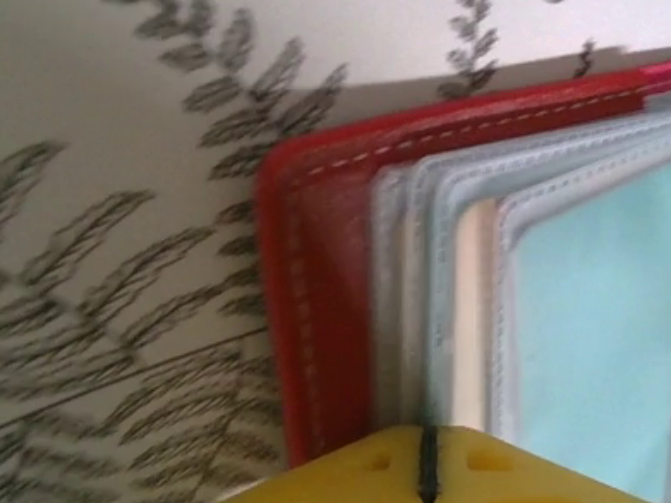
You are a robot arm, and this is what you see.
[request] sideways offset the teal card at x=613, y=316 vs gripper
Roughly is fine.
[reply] right: 30mm
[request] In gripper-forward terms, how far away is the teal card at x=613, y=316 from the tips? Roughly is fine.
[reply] roughly 19mm
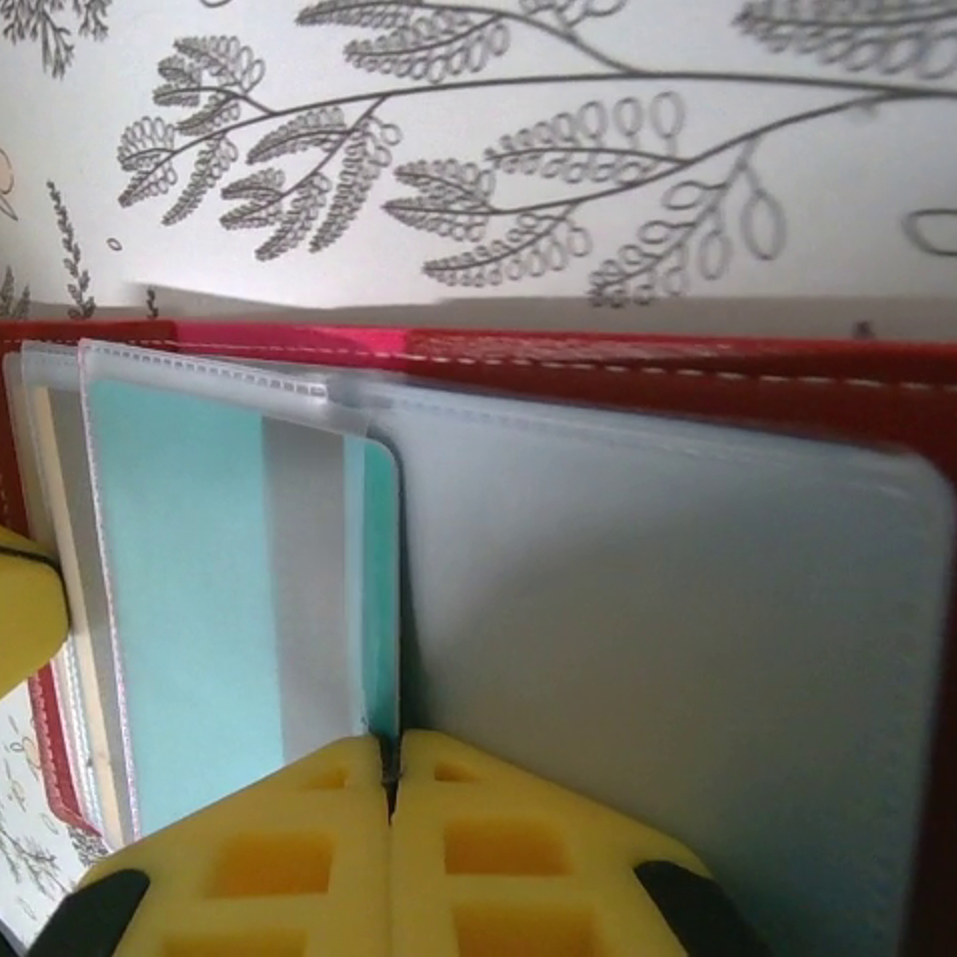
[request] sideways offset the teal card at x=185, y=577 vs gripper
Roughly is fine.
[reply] left: 29mm
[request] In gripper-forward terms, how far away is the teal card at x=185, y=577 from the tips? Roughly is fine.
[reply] roughly 25mm
